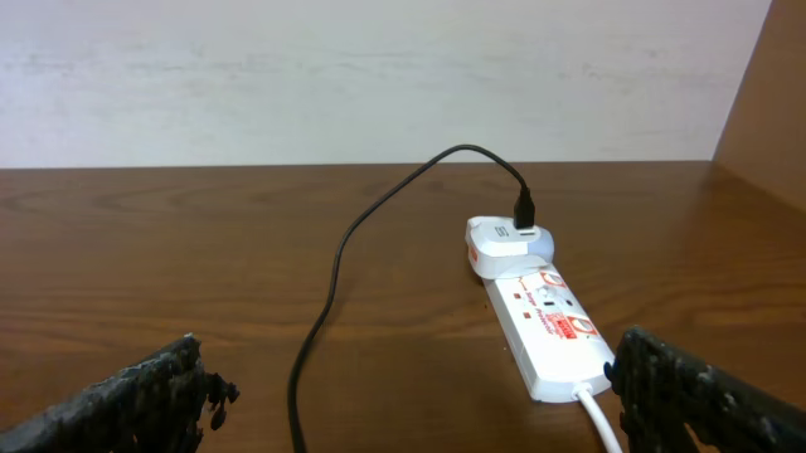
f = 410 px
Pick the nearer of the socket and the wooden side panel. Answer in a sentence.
The socket is closest.
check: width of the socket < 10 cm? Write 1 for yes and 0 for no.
1
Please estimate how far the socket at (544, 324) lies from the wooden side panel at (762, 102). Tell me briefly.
Roughly 53.2 cm in a straight line.
